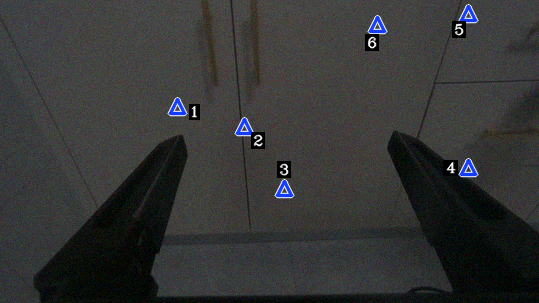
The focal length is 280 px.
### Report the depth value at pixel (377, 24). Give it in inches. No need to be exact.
19 inches

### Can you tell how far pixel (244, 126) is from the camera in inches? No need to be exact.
23 inches

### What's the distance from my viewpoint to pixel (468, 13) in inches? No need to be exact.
19 inches

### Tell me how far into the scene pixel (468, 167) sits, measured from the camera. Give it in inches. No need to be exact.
26 inches

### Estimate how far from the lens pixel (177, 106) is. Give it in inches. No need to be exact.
22 inches

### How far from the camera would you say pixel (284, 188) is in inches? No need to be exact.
27 inches

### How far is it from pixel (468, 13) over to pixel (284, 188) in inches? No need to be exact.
20 inches

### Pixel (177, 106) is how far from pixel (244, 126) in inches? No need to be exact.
6 inches

